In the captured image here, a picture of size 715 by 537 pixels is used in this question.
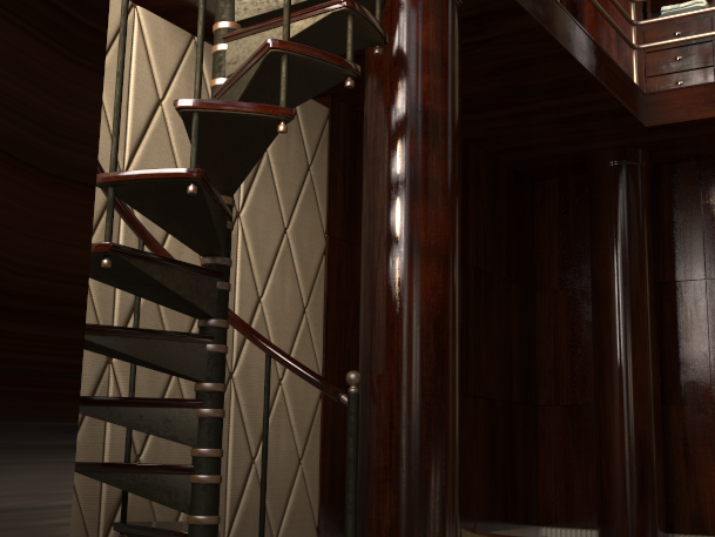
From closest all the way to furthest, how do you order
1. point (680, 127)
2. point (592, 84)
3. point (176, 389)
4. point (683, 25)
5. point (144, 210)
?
point (144, 210), point (176, 389), point (592, 84), point (680, 127), point (683, 25)

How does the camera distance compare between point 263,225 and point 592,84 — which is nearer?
point 263,225

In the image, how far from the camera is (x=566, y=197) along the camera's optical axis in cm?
560

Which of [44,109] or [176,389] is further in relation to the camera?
[176,389]

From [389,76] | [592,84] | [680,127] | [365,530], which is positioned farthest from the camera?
[680,127]

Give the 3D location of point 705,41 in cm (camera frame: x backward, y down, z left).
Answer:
(-551, -120, -184)

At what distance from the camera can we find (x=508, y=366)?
5.22 m

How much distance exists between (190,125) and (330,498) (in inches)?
83.8

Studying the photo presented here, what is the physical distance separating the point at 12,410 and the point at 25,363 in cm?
6

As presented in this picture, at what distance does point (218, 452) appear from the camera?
8.82 feet

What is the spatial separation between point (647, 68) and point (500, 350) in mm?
1795

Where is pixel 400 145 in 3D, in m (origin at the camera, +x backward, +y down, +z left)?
(-3.15, -0.37, -0.13)

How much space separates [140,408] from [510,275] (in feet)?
9.72

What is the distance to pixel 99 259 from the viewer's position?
8.10 feet

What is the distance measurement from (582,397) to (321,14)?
326 centimetres

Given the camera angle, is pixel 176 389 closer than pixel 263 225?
Yes

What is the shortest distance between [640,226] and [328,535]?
2137mm

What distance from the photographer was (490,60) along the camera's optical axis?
4.00 m

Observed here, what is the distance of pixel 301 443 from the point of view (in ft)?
13.3

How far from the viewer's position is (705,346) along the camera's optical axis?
5.11 m

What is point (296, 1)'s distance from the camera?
287 centimetres

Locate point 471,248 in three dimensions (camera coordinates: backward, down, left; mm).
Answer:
(-4947, -96, -540)

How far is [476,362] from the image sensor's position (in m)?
4.89
